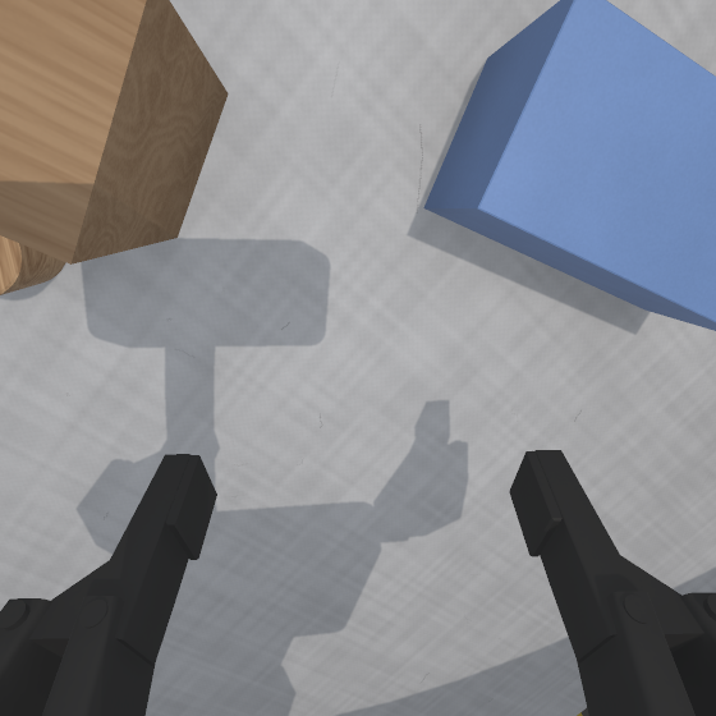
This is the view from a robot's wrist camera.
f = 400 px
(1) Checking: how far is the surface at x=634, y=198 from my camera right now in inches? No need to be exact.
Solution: 4
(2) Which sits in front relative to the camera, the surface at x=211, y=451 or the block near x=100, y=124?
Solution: block near x=100, y=124
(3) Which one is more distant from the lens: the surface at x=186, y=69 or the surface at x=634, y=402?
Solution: surface at x=634, y=402
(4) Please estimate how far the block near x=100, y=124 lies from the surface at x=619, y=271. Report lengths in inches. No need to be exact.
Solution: 5
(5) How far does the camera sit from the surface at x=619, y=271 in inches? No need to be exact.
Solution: 4
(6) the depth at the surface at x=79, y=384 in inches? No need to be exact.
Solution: 6
